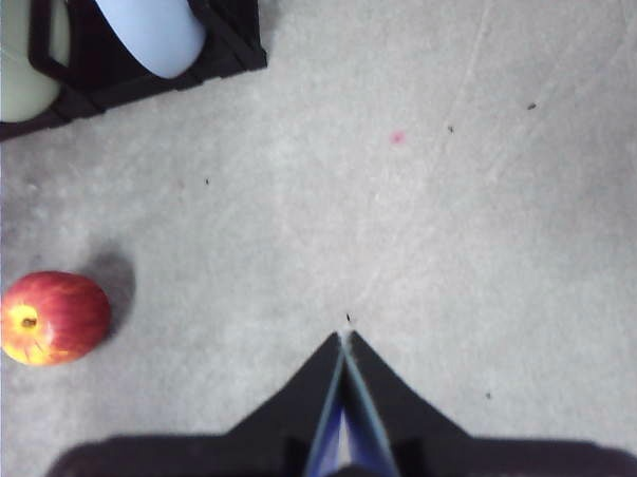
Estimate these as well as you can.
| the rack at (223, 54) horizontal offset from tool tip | 9.5 cm left |
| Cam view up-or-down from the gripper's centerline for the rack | up |
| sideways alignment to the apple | 21.1 cm left |
